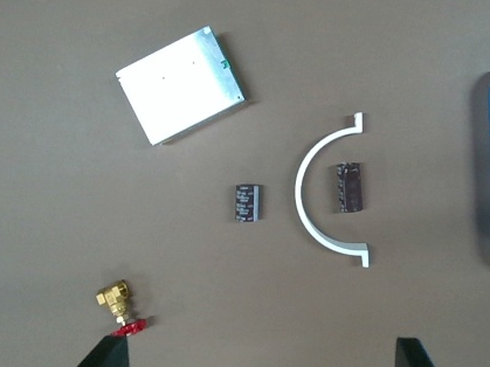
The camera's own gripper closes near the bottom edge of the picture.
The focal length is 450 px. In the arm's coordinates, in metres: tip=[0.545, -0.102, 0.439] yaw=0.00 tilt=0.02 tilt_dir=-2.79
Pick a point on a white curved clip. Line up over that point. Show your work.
White curved clip: at (352, 249)
Where the gripper would land: (289, 205)
Error right in the image ≈ 0.081 m
Error up in the image ≈ -0.057 m
Image right, in the arm's axes = (cos(yaw), sin(yaw)) = (cos(0.00), sin(0.00)) = (1.000, 0.000)
Image up, in the arm's axes = (-sin(yaw), cos(yaw)) = (0.000, 1.000)
Move = error right × image right + error up × image up = 0.081 × (1.000, 0.000) + (-0.057) × (0.000, 1.000) = (0.081, -0.057) m
Target = tip + move = (0.545, -0.102) + (0.081, -0.057) = (0.626, -0.159) m
Distance to move = √(0.081² + (-0.057)²) = 0.099 m
Lined up before the move (within 0.02 m)? 0.099 ≥ 0.02, so no
